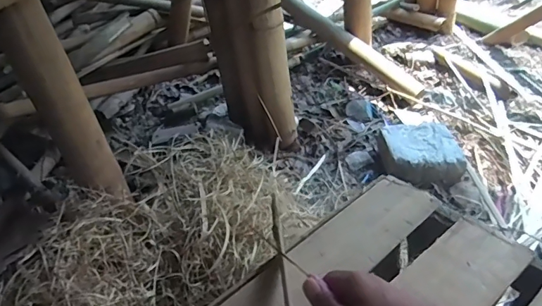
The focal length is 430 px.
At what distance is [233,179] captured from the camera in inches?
42.76

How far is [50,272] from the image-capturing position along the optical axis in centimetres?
81.4

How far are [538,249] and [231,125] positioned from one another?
86.3 centimetres

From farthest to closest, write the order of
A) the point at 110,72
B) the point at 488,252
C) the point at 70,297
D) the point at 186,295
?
the point at 110,72
the point at 186,295
the point at 70,297
the point at 488,252

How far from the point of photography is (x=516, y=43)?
1.790 meters

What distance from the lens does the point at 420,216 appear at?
59.1 centimetres

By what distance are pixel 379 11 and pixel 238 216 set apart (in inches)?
54.76

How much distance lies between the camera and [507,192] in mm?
1160

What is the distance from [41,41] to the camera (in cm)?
82.4

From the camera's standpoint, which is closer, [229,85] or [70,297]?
[70,297]

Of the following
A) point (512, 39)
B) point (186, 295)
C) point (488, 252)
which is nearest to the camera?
point (488, 252)

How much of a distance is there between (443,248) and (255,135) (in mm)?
899

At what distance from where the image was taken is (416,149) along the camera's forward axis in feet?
3.912

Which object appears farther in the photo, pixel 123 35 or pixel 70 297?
pixel 123 35

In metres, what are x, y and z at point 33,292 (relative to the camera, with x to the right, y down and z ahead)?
(-0.434, 0.254, 0.791)

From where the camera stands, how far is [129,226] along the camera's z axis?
3.224ft

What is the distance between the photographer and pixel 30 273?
2.691ft

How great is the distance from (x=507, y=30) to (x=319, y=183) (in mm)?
1020

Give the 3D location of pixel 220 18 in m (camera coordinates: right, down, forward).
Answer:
(-0.141, -0.375, 1.212)

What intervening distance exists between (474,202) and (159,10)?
4.366 ft

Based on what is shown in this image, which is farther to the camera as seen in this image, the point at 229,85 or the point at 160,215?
the point at 229,85

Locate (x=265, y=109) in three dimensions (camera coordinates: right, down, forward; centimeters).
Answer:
(-1.7, -12.5, 125.1)

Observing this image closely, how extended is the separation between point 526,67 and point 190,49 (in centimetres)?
125.6
